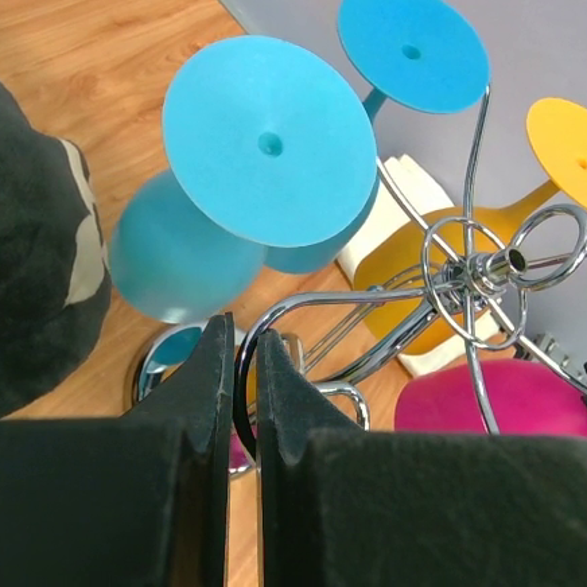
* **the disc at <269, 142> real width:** 7.4 centimeters
